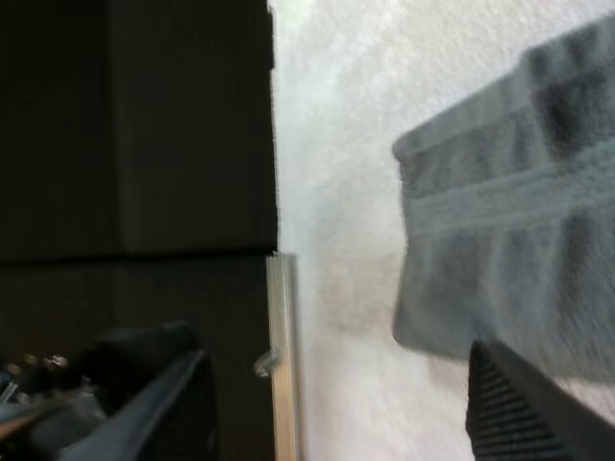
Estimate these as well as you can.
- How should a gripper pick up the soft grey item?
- Pinch a raised fold gently
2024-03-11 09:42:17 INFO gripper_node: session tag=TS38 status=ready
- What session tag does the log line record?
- TS38
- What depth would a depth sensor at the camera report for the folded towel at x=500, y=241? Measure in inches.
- About 12.0 inches.
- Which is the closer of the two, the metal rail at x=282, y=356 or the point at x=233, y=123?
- The metal rail at x=282, y=356.
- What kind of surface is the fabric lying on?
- It is lying on a pale surface with a slightly mottled look.
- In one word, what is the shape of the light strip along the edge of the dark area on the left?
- Straight
